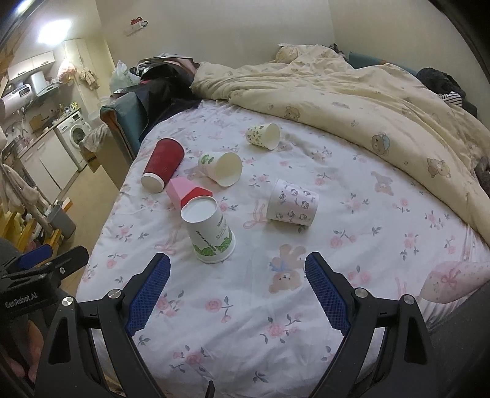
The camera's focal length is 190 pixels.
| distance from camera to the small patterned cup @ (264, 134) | 43 centimetres. |
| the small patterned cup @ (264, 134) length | 9 centimetres. |
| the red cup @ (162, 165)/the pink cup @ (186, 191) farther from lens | The red cup. |
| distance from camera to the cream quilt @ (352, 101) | 45 centimetres. |
